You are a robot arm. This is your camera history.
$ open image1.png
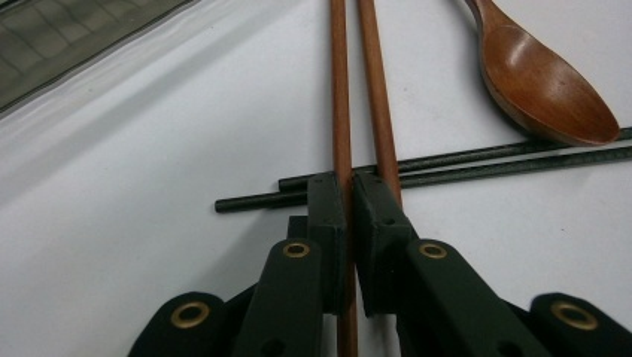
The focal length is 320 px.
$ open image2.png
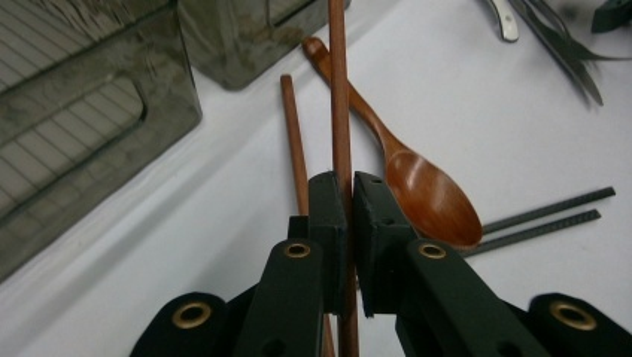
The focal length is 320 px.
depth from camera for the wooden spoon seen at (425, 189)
0.184 m.
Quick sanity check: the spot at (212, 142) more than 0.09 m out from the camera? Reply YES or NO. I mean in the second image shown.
YES
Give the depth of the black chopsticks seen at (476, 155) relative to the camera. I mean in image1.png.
Approximately 0.129 m.
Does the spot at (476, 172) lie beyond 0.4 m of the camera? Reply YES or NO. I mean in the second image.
NO
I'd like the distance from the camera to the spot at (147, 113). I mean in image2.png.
I'd estimate 0.158 m.
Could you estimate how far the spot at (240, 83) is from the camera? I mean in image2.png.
Maybe 0.214 m.
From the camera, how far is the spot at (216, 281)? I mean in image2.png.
Approximately 0.157 m.
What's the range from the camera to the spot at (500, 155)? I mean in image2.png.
Maybe 0.218 m.
